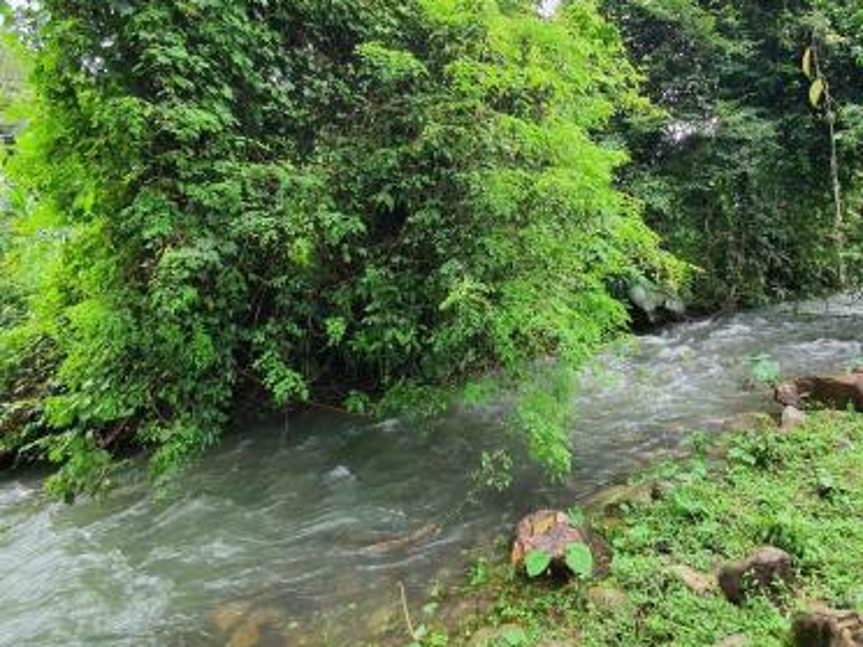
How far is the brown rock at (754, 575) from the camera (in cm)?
221.6
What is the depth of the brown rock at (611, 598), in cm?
235.2
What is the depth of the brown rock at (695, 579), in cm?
235.6
